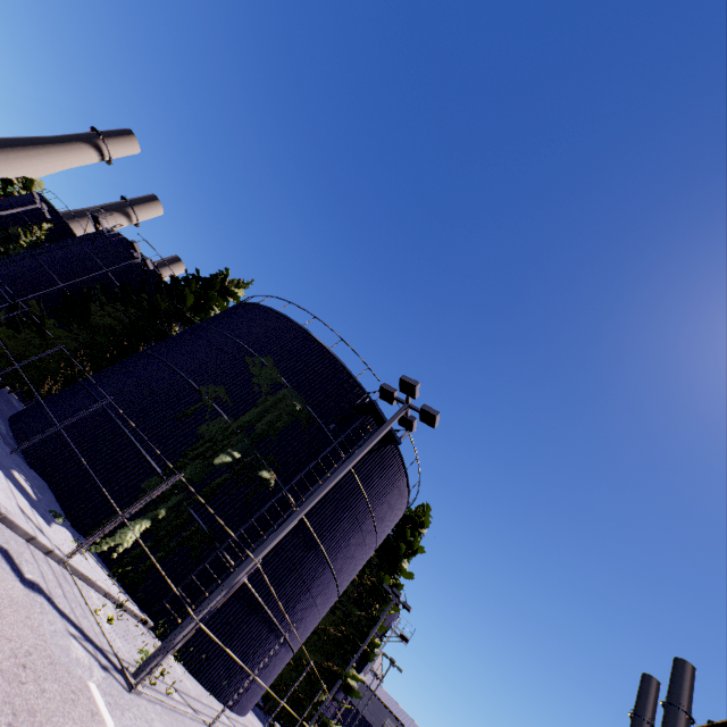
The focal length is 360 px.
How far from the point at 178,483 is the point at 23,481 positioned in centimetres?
443

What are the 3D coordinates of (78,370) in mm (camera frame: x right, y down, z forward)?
(-16439, 427, 21000)

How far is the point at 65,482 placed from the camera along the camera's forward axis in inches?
504

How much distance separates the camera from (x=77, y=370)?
68.6ft

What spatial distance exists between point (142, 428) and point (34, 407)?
20.2ft

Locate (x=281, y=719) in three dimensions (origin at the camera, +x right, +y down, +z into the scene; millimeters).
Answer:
(-5522, 23880, 24375)

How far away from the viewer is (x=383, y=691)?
186 feet

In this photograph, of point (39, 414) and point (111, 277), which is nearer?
point (39, 414)

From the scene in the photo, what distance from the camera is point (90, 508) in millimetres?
12477

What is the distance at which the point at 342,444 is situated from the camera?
17328 millimetres

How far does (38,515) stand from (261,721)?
61.4ft

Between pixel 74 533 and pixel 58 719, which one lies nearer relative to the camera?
pixel 58 719

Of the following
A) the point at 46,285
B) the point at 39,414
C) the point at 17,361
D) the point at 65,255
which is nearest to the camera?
the point at 39,414

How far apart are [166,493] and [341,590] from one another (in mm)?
11024

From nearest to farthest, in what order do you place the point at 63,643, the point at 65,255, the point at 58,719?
the point at 58,719 → the point at 63,643 → the point at 65,255

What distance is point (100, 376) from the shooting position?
1750cm

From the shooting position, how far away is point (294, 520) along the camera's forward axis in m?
9.90

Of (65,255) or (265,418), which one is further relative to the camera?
(65,255)

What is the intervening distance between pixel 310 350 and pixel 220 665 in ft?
43.1

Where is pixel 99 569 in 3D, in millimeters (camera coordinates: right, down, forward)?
(-7867, 6142, 10828)

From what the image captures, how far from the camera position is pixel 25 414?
15758mm

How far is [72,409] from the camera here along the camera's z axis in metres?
15.2

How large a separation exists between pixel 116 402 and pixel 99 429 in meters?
1.43
